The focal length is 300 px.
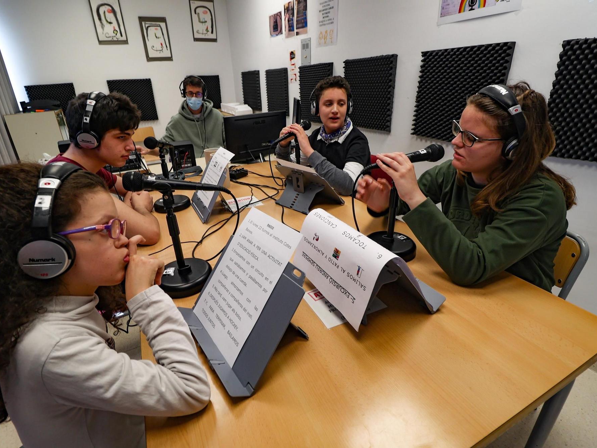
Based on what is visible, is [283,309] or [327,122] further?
[327,122]

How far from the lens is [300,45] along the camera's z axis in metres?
3.18

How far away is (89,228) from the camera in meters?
0.61

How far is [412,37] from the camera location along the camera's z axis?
207 cm

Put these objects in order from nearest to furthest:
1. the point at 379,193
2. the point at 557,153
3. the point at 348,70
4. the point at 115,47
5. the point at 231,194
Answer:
the point at 231,194, the point at 379,193, the point at 557,153, the point at 348,70, the point at 115,47

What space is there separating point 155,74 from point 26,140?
6.11ft

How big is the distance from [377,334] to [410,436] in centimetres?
24

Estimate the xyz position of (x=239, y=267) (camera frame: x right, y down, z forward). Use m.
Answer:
(-0.15, 0.11, 0.75)

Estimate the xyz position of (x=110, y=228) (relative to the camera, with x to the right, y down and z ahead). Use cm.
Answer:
(-41, 1, 65)

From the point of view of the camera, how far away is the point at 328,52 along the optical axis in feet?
9.38

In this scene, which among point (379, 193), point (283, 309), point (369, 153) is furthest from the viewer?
point (369, 153)

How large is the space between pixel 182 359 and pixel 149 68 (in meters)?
4.54

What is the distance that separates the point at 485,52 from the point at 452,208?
1.04 meters

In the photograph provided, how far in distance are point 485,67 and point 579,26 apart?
38 cm

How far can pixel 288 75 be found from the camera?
3510 mm

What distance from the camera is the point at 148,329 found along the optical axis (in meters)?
0.64

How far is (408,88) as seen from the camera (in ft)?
7.22

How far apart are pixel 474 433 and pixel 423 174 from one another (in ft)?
3.59

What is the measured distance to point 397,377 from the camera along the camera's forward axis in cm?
66

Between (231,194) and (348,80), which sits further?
(348,80)

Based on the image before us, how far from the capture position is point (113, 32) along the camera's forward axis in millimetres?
3701

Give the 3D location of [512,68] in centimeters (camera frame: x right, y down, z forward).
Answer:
(110, -80, 163)

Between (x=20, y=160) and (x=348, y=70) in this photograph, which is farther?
(x=348, y=70)
